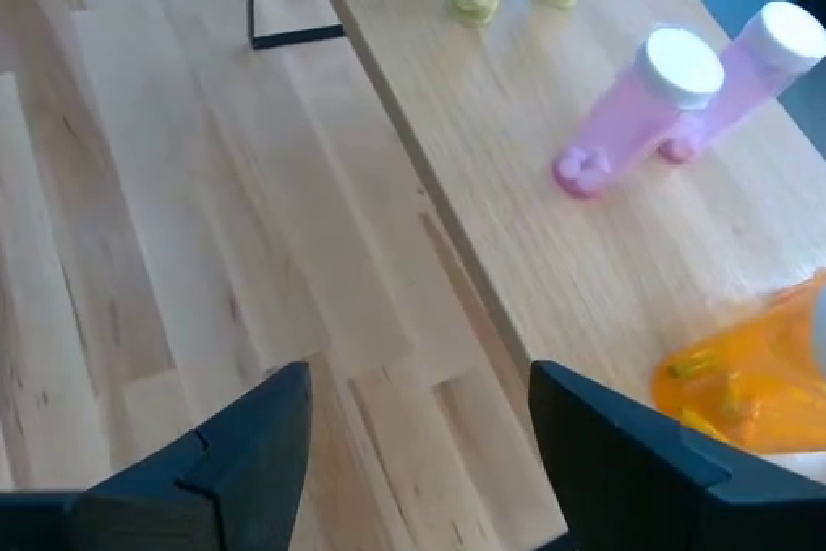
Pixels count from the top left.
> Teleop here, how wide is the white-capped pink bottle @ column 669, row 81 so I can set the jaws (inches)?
~1.0 in.
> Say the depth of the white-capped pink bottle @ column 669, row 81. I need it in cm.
~15.4 cm.
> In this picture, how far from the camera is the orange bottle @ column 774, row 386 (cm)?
~15.2 cm.
